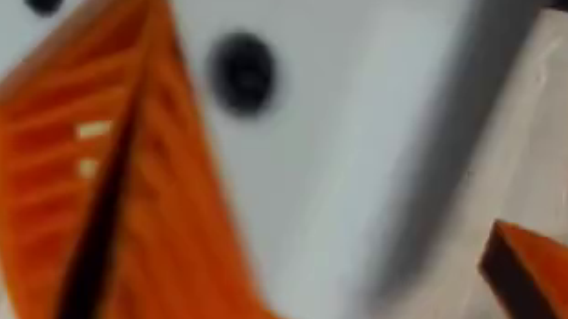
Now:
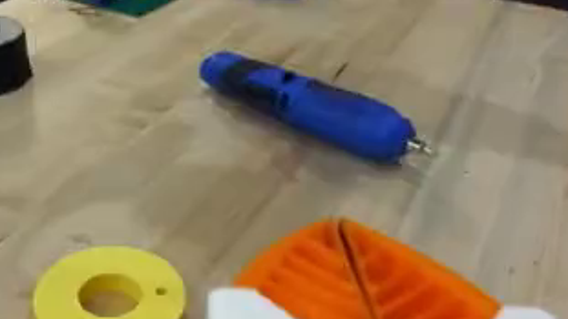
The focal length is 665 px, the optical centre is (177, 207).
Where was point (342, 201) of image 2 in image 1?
hidden
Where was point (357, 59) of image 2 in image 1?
hidden
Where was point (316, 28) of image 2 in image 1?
hidden
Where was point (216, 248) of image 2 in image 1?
hidden
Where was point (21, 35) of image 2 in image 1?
hidden
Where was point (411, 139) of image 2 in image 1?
hidden
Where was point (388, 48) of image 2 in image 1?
hidden
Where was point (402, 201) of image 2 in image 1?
hidden
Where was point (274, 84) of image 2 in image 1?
hidden
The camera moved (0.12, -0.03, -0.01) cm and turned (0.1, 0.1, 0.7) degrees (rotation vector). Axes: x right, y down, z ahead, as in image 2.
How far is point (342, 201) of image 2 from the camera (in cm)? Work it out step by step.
Match in image 1: hidden, so can't triangulate
Depth ≈ 49.6 cm
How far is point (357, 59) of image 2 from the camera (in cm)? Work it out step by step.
Match in image 1: hidden, so can't triangulate
Depth ≈ 71.0 cm
